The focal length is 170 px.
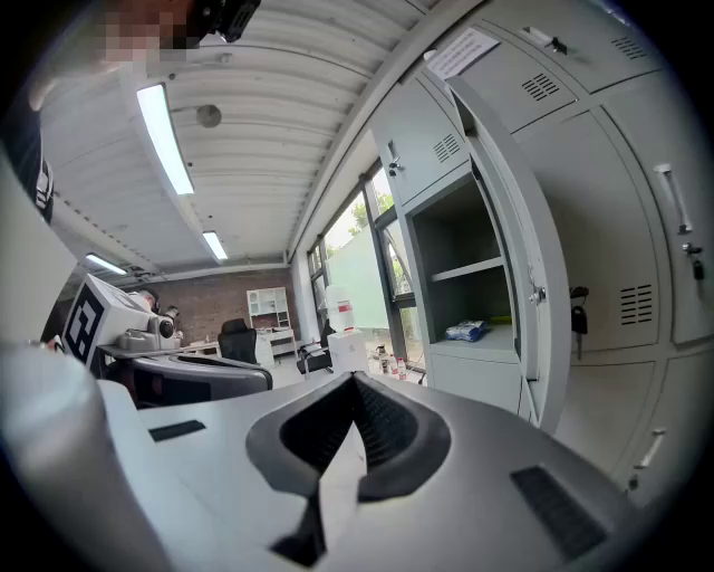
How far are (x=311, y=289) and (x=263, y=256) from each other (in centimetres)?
174.6

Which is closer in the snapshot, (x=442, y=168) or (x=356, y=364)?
(x=442, y=168)

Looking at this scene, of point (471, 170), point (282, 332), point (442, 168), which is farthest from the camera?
point (282, 332)

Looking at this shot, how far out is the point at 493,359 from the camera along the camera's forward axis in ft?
1.02

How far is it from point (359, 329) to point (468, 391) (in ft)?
6.53

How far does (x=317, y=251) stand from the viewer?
350.3cm

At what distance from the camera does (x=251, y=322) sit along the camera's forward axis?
375.6 centimetres

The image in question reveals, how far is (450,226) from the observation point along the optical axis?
0.68m

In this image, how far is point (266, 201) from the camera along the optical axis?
2.25 metres

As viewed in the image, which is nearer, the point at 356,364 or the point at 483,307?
the point at 483,307

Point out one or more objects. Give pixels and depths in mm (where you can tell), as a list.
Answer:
- open door (524, 269)
- packet (466, 331): 423 mm

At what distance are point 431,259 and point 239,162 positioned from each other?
2.25m

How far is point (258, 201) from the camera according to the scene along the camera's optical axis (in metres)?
2.19

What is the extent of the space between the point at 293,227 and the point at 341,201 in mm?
1471

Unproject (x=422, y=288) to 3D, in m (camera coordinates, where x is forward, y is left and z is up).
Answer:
(0.491, -0.198, 0.000)

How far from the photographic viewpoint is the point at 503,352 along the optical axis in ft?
0.96

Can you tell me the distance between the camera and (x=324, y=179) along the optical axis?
187.1 cm

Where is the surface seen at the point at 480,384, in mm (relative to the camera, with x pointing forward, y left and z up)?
(336, -313, -243)
